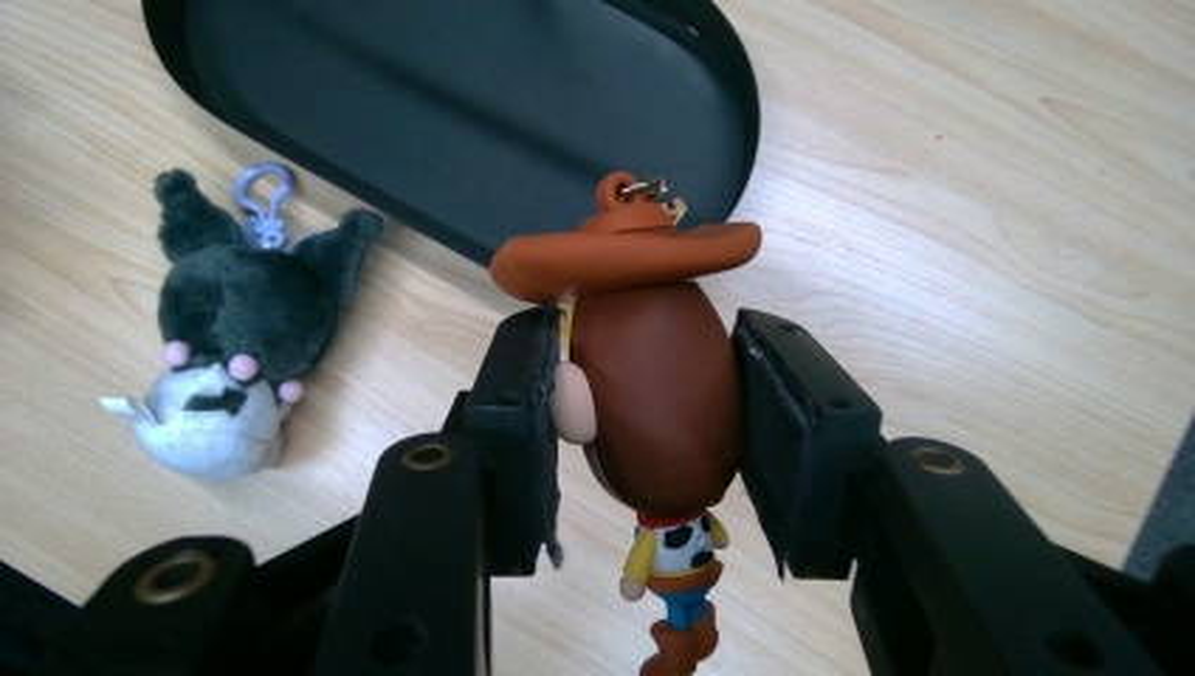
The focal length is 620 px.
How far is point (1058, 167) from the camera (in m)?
0.29
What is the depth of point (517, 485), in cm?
7.7
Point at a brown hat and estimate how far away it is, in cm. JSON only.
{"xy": [629, 252], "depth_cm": 9.0}
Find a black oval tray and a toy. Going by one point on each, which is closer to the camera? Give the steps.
Black oval tray: at (463, 105), depth ~ 29.5 cm
Toy: at (255, 297), depth ~ 24.8 cm
Depths: 24.8 < 29.5
Closer to the camera: toy
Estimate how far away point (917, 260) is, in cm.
28.5
